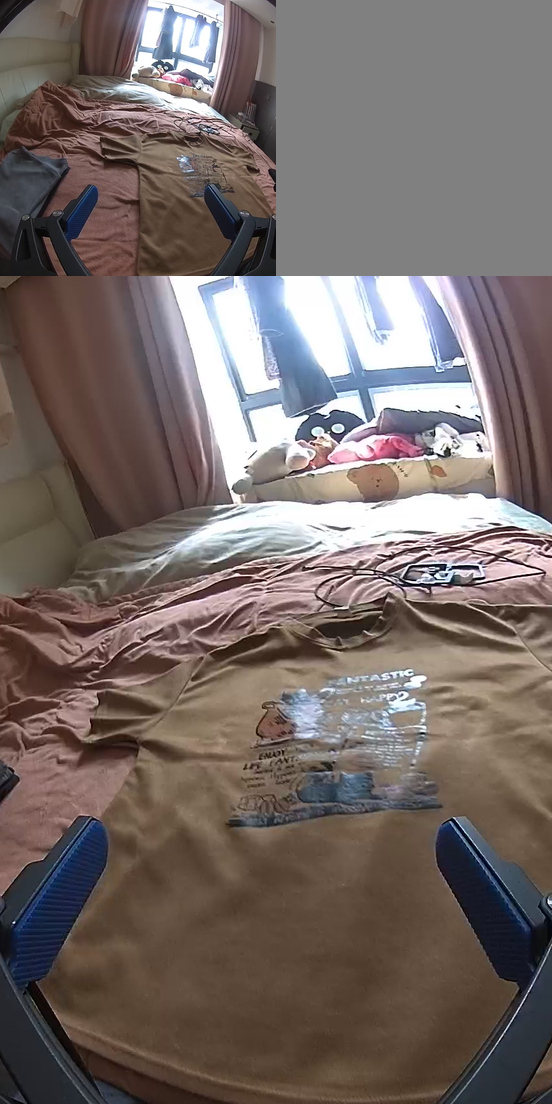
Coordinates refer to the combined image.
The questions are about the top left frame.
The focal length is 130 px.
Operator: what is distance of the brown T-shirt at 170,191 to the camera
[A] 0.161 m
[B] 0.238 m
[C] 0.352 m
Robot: C
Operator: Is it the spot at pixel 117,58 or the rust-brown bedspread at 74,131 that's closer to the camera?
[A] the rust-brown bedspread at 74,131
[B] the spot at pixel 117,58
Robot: A
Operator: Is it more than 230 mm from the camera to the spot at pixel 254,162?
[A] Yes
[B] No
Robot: A
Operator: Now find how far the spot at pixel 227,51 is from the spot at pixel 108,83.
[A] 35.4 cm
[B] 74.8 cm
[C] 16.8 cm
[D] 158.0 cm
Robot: D
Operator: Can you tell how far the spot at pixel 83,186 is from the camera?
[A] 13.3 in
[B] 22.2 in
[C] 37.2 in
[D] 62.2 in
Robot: A
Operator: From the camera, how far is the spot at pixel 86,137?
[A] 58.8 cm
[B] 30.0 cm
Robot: A
